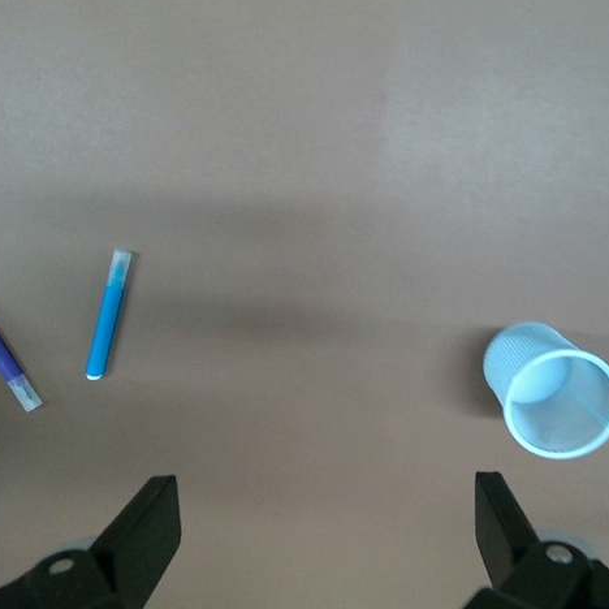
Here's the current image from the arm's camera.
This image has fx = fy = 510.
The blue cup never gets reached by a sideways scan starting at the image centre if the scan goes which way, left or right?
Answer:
left
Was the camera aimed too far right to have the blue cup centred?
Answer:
no
